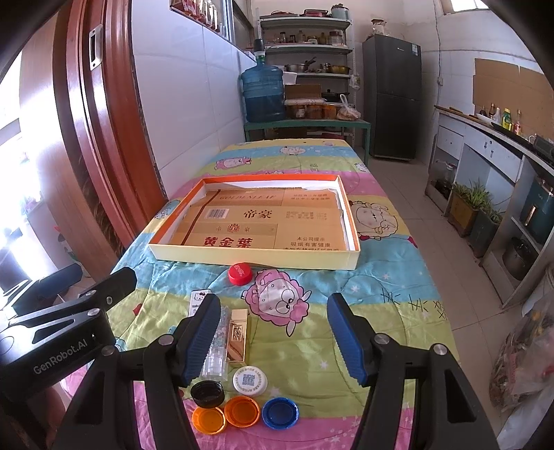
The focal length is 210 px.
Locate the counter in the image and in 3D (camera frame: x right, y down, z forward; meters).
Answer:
(398,277), at (0.163, 0.047, 0.244)

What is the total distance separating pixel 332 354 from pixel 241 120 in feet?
4.270

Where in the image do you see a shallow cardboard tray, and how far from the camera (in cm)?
(249,258), 26.8 cm

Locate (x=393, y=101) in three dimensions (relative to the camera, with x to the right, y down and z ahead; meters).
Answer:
(1.256, -1.494, 1.627)

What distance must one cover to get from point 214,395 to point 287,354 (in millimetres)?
81

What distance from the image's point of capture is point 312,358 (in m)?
0.180

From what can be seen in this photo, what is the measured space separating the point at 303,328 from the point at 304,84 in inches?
57.58

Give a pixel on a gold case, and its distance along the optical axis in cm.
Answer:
(237, 339), 18.6 cm

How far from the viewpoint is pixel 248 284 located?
0.260 metres

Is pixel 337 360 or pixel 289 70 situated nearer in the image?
pixel 337 360

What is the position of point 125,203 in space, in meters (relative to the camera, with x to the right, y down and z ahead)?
(-0.330, -0.085, 0.380)

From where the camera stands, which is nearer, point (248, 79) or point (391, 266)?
point (391, 266)

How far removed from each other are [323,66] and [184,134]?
2177 millimetres

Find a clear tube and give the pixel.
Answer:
[216, 360]

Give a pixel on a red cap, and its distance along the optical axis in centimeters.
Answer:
(240,273), 25.8 centimeters

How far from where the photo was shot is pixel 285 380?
16.6cm

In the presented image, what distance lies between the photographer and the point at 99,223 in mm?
438

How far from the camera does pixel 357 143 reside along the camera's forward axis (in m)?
2.287

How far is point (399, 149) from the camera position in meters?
1.975

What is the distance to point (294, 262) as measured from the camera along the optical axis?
0.861 feet

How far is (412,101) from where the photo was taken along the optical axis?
1.578 m

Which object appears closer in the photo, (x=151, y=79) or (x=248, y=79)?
(x=151, y=79)
